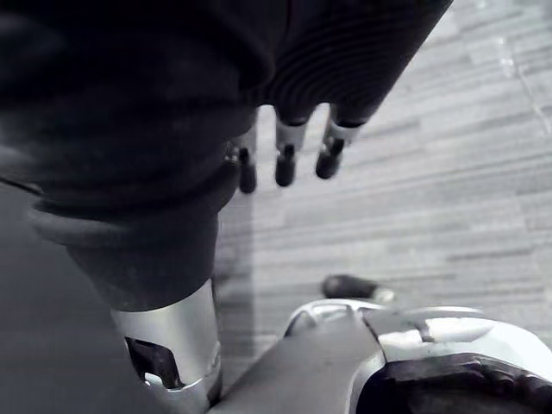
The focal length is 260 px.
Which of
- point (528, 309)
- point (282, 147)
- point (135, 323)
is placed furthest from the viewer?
point (528, 309)

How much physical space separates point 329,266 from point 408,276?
0.159 m

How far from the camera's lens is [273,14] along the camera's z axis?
0.048m

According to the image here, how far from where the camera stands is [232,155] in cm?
11.3

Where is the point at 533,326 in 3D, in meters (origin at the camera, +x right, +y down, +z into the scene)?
(0.466, 0.194, 0.451)

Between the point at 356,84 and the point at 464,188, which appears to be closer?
the point at 356,84

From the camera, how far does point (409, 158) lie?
58.4cm

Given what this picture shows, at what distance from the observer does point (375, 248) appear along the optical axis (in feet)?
1.857

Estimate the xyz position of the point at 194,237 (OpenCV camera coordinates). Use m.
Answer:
(-0.020, 0.006, 0.071)

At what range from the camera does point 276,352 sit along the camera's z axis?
0.448 ft

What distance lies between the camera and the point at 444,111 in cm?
58.2

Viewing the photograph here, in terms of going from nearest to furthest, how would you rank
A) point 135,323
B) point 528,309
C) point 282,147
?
point 135,323, point 282,147, point 528,309

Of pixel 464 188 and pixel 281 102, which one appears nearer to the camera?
pixel 281 102

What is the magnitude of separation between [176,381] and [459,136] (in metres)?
0.685

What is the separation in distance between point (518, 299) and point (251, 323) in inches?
20.74

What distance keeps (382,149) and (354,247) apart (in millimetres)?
236

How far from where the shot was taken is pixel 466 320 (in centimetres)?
16.3

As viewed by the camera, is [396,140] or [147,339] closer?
[147,339]

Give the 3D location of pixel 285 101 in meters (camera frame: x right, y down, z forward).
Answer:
(0.006, -0.041, 0.094)

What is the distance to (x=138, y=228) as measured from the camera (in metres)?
0.061

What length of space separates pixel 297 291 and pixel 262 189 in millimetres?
274

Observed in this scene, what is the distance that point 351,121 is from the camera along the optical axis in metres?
0.111

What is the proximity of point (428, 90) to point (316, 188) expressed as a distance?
33.8cm
